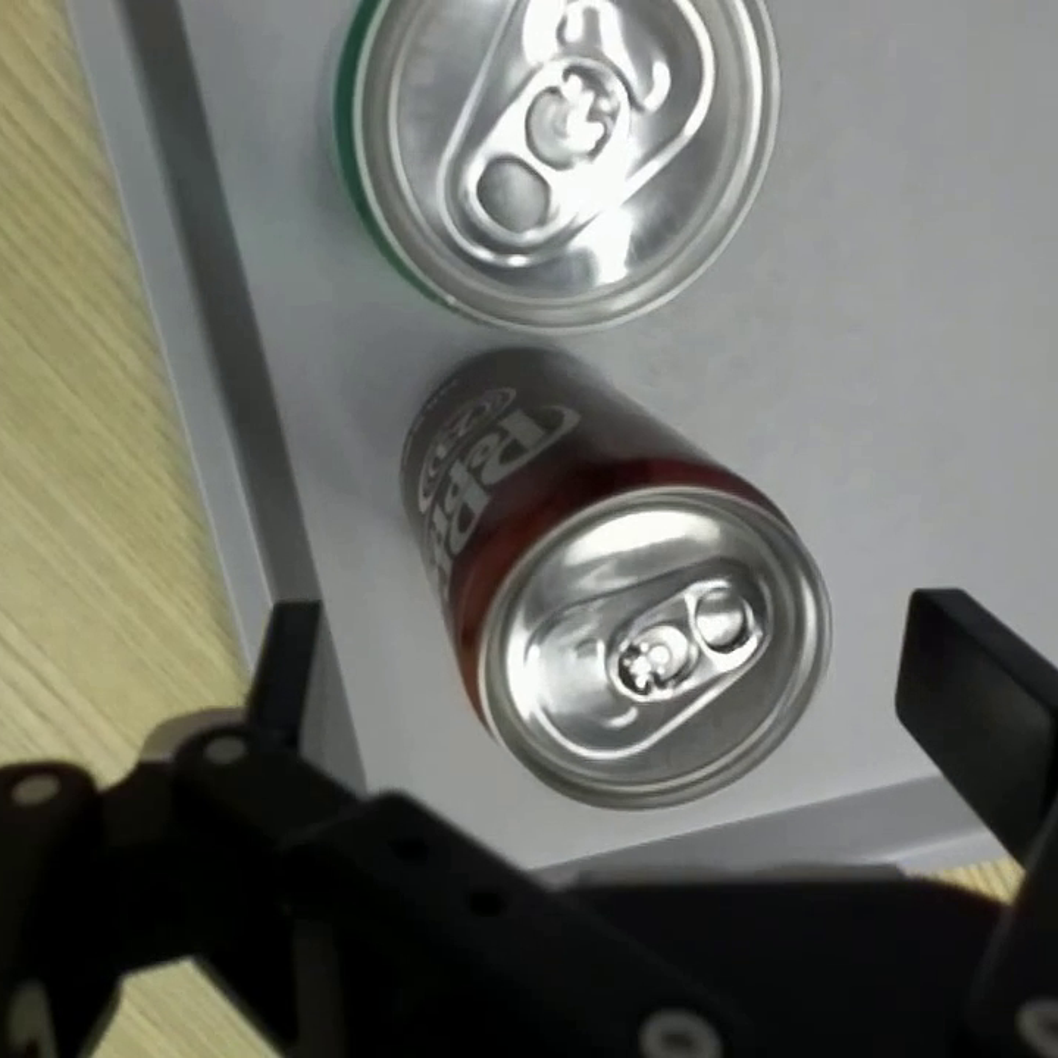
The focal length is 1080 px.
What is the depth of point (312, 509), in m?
0.258
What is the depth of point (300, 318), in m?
0.243
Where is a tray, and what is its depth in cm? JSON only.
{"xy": [999, 343], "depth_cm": 26.2}
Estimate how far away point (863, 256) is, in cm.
25.2
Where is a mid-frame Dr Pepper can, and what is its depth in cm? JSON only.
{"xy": [620, 563], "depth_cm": 16.5}
